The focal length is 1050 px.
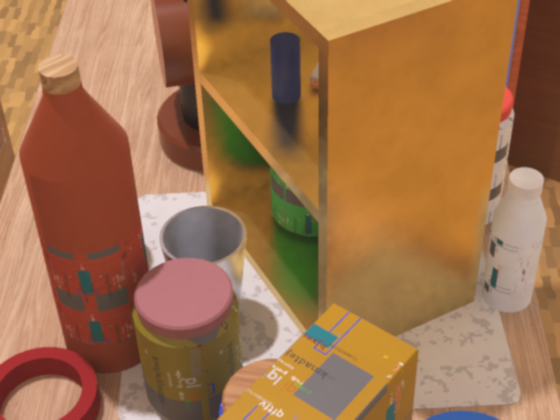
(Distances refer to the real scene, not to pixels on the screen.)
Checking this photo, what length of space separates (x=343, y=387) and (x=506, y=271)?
15.98 inches

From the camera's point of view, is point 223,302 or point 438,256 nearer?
point 223,302

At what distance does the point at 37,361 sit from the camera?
95.8 cm

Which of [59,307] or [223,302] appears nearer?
[223,302]

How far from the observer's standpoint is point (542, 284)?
2.322 metres

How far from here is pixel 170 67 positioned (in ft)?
3.579

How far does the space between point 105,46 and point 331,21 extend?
2.248 ft

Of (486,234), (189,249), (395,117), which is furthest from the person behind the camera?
(486,234)

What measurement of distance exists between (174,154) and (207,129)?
0.455ft

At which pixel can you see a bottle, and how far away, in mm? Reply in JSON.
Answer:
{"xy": [86, 216], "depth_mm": 839}

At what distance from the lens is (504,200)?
0.948 metres

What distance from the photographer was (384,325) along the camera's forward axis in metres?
0.975

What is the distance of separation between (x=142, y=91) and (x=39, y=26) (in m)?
1.983

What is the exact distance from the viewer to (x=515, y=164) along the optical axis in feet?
8.573

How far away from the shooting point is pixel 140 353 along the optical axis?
0.896 metres

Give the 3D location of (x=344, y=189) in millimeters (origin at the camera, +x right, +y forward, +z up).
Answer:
(51, 833, 16)

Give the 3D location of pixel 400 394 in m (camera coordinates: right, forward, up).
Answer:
(0.074, 0.642, -0.113)

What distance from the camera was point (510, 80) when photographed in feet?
7.345
